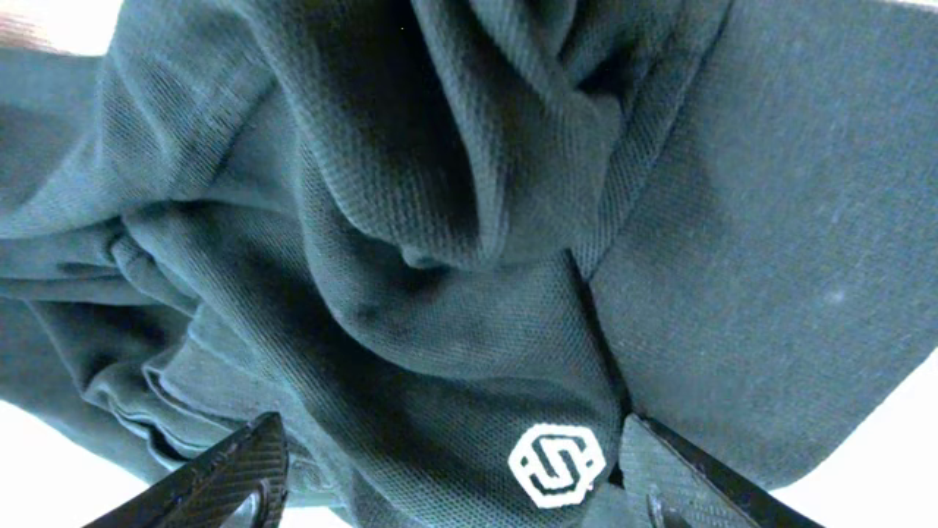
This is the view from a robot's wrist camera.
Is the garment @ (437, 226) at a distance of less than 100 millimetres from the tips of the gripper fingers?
yes
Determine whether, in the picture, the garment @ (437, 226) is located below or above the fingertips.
above
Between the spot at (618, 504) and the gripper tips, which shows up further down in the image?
the spot at (618, 504)
